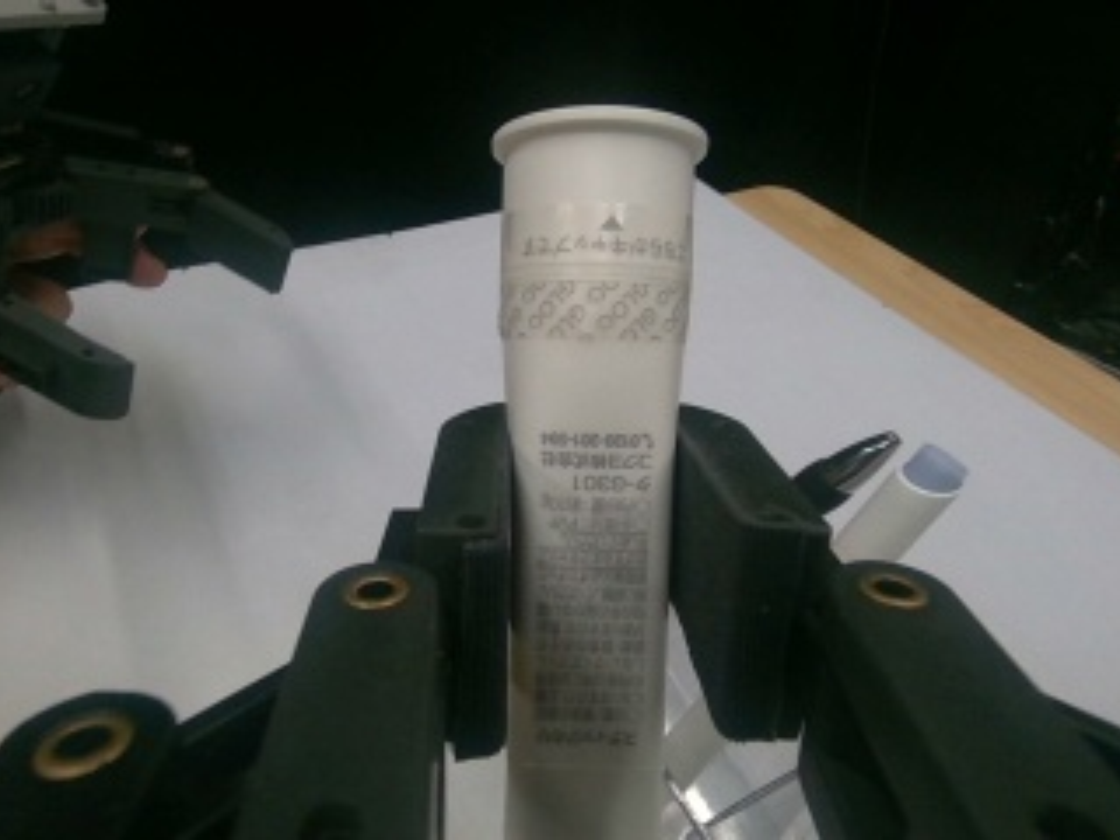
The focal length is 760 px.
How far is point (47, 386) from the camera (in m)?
0.21
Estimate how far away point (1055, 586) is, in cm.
30.6
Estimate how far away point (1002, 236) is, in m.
1.51
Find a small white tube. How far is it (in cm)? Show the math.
Position in the image: (918, 488)
Edge pixels: (879, 491), (923, 530)
Size in pixels = √((923 − 879)² + (530 − 491)²) = 59 px
Real size ≈ 1.2 cm
Distance = focal length × real size ÷ size in pixels = 760 × 1.2 ÷ 59 = 15.5 cm
